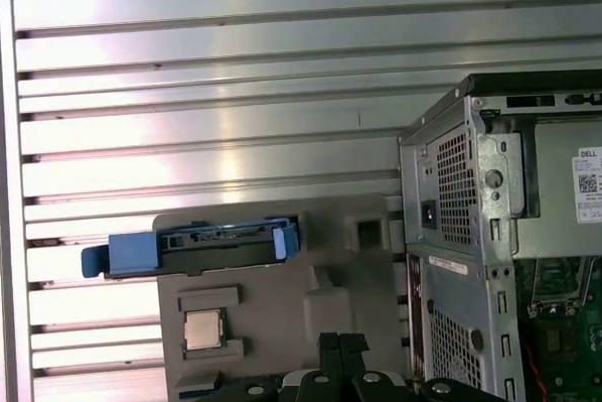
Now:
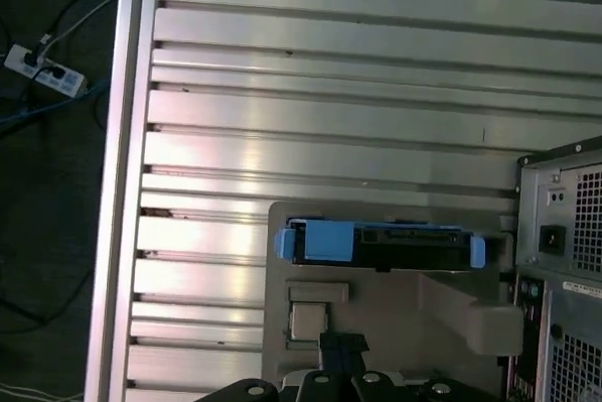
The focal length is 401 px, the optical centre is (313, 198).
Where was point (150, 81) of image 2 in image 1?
[20, 113]
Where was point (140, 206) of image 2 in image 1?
[26, 239]
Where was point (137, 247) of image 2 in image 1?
[28, 280]
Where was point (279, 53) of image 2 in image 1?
[147, 68]
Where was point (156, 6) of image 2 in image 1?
[15, 38]
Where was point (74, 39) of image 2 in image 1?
hidden
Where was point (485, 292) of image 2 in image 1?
[378, 275]
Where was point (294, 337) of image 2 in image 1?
[190, 346]
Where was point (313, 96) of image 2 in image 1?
[185, 105]
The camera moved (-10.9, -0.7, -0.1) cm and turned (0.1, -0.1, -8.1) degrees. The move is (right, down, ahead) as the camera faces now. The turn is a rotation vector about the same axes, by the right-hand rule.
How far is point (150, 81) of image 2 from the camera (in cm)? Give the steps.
In image 1: (20, 113)
Lens distortion: small
Corrected for the turn = (20, 113) rotated by (-0.1, 0.1, 8.1) degrees = (36, 74)
Parallax in x = 36 - 150 = -114 px
Pixels from centre = 36 - 313 = -277 px
Depth = (focal length * move right - pixels from centre * move ahead) / parallax = (401 * (-10.9) - (-277) * (-0.1)) / (-114) = (-4370.9 - 27.7) / (-114) = -4398.6 / (-114) = 38.6 cm
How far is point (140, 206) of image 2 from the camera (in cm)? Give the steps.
In image 1: (26, 239)
Lens distortion: small
Corrected for the turn = (26, 239) rotated by (-0.1, 0.1, 8.1) degrees = (24, 199)
Parallax in x = 24 - 140 = -116 px
Pixels from centre = 24 - 313 = -289 px
Depth = (focal length * move right - pixels from centre * move ahead) / parallax = (401 * (-10.9) - (-289) * (-0.1)) / (-116) = (-4370.9 - 28.9) / (-116) = -4399.8 / (-116) = 37.9 cm
